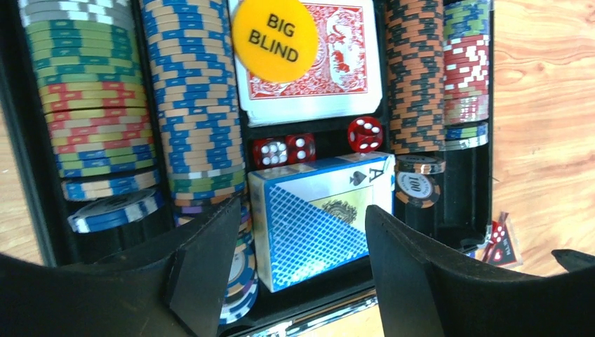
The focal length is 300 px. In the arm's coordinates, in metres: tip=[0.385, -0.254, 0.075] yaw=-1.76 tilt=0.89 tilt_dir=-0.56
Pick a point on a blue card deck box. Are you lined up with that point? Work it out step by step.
Blue card deck box: at (319, 210)
Where the gripper would land, going straight down: (290, 204)
Gap right in the image ~ 0.018 m
Gap up in the image ~ -0.005 m
Image right, in the arm's axes = (cos(yaw), sin(yaw)) = (cos(-1.76), sin(-1.76)) = (-0.188, -0.982)
Image up, in the arm's axes = (-sin(yaw), cos(yaw)) = (0.982, -0.188)
Move = gap right * image right + gap up * image up = 0.018 * (-0.188, -0.982) + (-0.005) * (0.982, -0.188) = (-0.008, -0.017) m
Goal = tip + move = (0.385, -0.254) + (-0.008, -0.017) = (0.377, -0.271) m
Length of the move = sqrt((-0.008)**2 + (-0.017)**2) = 0.019 m
Lined up (within 0.02 m)? 0.019 < 0.02, so yes
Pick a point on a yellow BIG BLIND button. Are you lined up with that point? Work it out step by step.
Yellow BIG BLIND button: at (274, 39)
Where the gripper would land, going straight down: (290, 204)
Gap right in the image ~ -0.007 m
Gap up in the image ~ 0.088 m
Image right, in the arm's axes = (cos(yaw), sin(yaw)) = (cos(-1.76), sin(-1.76)) = (-0.188, -0.982)
Image up, in the arm's axes = (-sin(yaw), cos(yaw)) = (0.982, -0.188)
Move = gap right * image right + gap up * image up = -0.007 * (-0.188, -0.982) + 0.088 * (0.982, -0.188) = (0.088, -0.010) m
Goal = tip + move = (0.385, -0.254) + (0.088, -0.010) = (0.473, -0.264) m
Length of the move = sqrt(0.088**2 + (-0.010)**2) = 0.089 m
Lined up (within 0.02 m)? 0.089 >= 0.02, so no
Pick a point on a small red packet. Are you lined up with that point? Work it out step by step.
Small red packet: at (502, 242)
Where the gripper would land, going straight down: (290, 204)
Gap right in the image ~ 0.257 m
Gap up in the image ~ -0.063 m
Image right, in the arm's axes = (cos(yaw), sin(yaw)) = (cos(-1.76), sin(-1.76)) = (-0.188, -0.982)
Image up, in the arm's axes = (-sin(yaw), cos(yaw)) = (0.982, -0.188)
Move = gap right * image right + gap up * image up = 0.257 * (-0.188, -0.982) + (-0.063) * (0.982, -0.188) = (-0.110, -0.241) m
Goal = tip + move = (0.385, -0.254) + (-0.110, -0.241) = (0.275, -0.495) m
Length of the move = sqrt((-0.110)**2 + (-0.241)**2) = 0.265 m
Lined up (within 0.02 m)? 0.265 >= 0.02, so no
